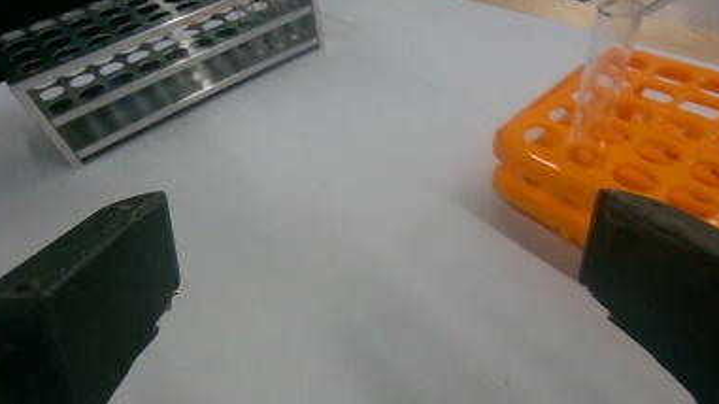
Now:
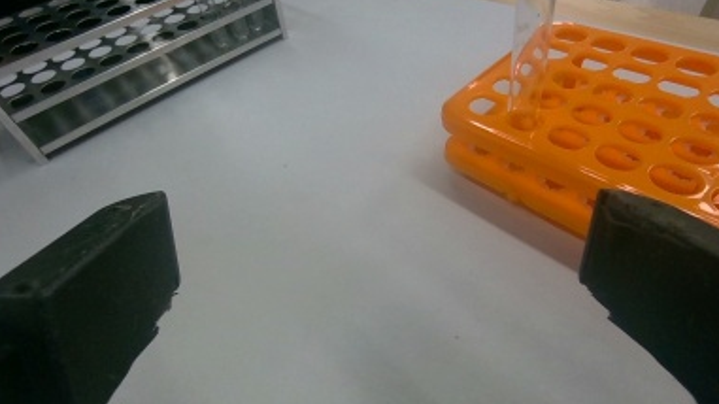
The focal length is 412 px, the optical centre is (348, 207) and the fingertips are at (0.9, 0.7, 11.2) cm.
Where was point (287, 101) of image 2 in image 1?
[324, 114]
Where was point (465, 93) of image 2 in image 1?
[519, 120]
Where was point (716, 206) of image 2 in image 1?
out of view
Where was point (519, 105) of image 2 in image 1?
[580, 138]
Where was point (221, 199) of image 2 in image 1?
[255, 214]
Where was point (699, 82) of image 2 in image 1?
out of view
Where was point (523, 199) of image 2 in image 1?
[578, 236]
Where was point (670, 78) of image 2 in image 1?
out of view
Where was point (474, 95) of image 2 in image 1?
[529, 123]
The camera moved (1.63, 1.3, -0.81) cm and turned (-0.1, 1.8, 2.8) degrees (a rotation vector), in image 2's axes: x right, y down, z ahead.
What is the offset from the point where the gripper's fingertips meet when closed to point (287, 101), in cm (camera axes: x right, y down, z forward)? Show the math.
Match in image 1: (324, 114)
Lens distortion: small
With the camera's turn undone = (324, 114) rotated by (0.1, -1.8, -2.8) degrees = (306, 115)
Parallax in x = 306 - 287 = 19 px
Pixels from centre = 306 - 348 = -42 px
Depth = (focal length · move right - pixels from centre · move ahead) / parallax = (412 · 1.63 - (-42) · (-0.81)) / 19 = (671.56 - 34.02) / 19 = 637.54 / 19 = 33.6 cm
Right of the camera = (x - centre x) · depth / focal length = (287 - 348) · 33.6 / 412 = -5.0 cm
Down from the camera = (y - centre y) · depth / focal length = (101 - 207) · 33.6 / 412 = -8.6 cm
Offset = (right, down, depth) - fingertips = (-5.0, -8.6, 33.6) - (0.9, 0.7, 11.2) = (-5.9, -9.3, 22.4) cm
Between the fingers? no
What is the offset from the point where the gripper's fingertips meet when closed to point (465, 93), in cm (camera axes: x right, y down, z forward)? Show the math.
Match in image 1: (519, 120)
Lens distortion: small
With the camera's turn undone = (519, 120) rotated by (0.1, -1.8, -2.8) degrees = (500, 112)
Parallax in x = 500 - 465 = 35 px
Pixels from centre = 500 - 348 = 152 px
Depth = (focal length · move right - pixels from centre · move ahead) / parallax = (412 · 1.63 - 152 · (-0.81)) / 35 = (671.56 - (-123.12)) / 35 = 794.68 / 35 = 22.7 cm
Right of the camera = (x - centre x) · depth / focal length = (465 - 348) · 22.7 / 412 = 6.4 cm
Down from the camera = (y - centre y) · depth / focal length = (93 - 207) · 22.7 / 412 = -6.3 cm
Offset = (right, down, depth) - fingertips = (6.4, -6.3, 22.7) - (0.9, 0.7, 11.2) = (5.5, -7.0, 11.5) cm
Between the fingers? no
